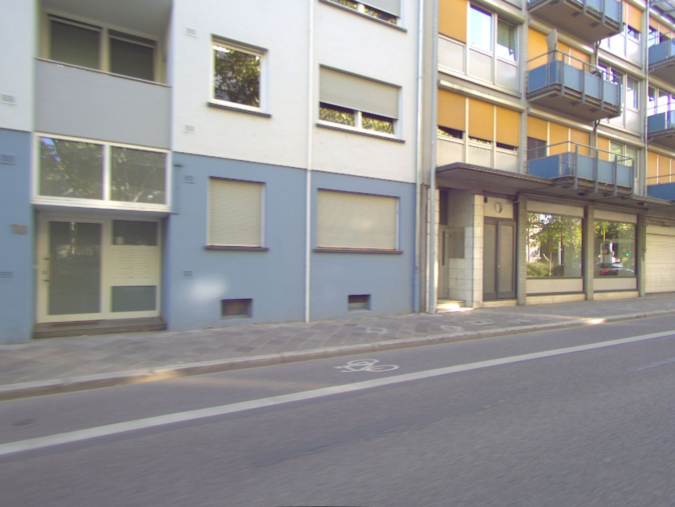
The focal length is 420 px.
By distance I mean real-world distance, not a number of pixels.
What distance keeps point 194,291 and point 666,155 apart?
21.8 metres

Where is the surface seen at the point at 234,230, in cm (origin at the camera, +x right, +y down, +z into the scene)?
(-217, -47, 863)

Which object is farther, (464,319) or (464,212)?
(464,212)

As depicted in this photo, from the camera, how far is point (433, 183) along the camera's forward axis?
1159cm

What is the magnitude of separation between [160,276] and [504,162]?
1069cm

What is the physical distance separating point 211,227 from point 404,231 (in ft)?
16.6

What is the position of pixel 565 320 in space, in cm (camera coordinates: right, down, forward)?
(588, 164, 1091)

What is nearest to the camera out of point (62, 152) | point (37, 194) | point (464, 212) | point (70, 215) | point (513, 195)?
point (37, 194)

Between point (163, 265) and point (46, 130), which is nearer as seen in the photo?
point (46, 130)

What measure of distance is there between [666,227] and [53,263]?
77.5ft

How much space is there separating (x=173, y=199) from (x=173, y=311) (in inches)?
81.9

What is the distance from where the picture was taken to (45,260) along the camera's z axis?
7734 mm

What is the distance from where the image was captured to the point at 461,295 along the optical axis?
12.6m

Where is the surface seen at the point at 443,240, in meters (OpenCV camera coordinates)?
(3.31, -0.38, 13.09)

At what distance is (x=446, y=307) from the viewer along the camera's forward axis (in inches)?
466

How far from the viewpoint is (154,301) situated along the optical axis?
8828 millimetres

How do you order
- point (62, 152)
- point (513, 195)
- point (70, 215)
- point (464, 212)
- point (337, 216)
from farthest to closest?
point (513, 195), point (464, 212), point (337, 216), point (70, 215), point (62, 152)

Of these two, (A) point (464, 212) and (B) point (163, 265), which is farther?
(A) point (464, 212)

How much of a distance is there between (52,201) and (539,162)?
42.6 ft

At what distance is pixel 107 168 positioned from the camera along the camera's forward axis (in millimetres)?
7479

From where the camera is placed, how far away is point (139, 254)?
28.5 feet

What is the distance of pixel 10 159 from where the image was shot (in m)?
6.58

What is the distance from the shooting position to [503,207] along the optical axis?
13.4 meters
